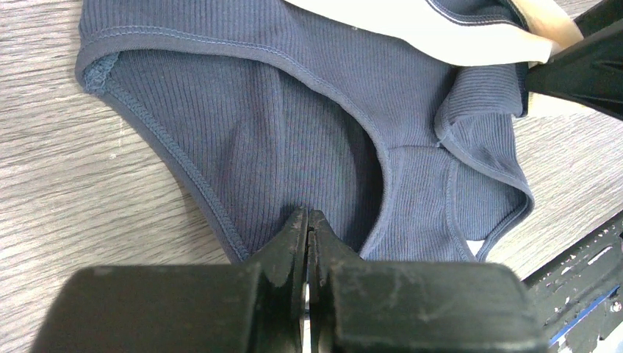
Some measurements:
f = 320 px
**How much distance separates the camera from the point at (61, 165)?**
Roughly 4.3 in

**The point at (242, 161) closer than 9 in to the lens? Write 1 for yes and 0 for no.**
1

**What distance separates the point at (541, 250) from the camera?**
Roughly 9.6 in

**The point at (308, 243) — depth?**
Roughly 3.9 in

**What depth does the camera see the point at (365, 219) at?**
Roughly 6.3 in

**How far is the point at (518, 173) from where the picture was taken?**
Roughly 7.6 in

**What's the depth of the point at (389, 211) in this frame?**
Roughly 6.5 in

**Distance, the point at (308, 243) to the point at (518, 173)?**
Roughly 6.3 in

